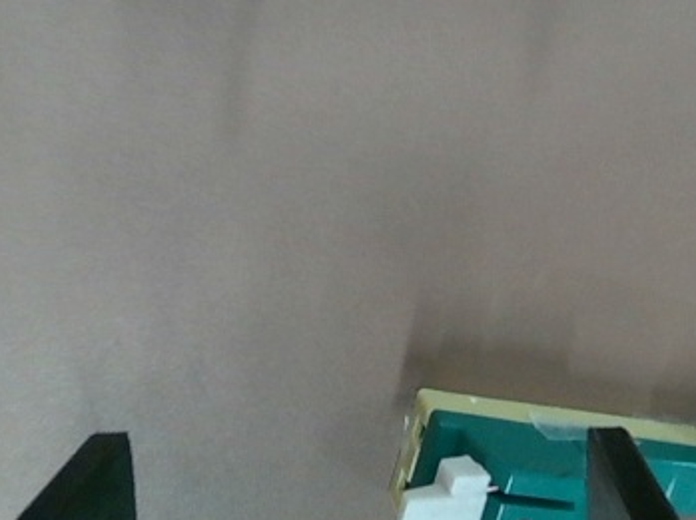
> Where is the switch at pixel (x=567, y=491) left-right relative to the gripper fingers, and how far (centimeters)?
right 6.2
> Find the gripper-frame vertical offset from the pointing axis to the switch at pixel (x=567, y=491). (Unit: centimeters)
down 5.5
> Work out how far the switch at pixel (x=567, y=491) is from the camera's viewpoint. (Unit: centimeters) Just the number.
24.7
